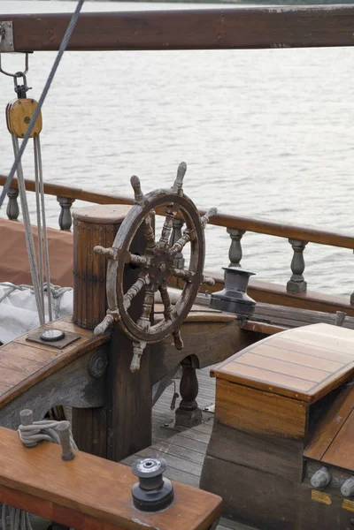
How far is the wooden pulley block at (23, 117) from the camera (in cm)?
548.0
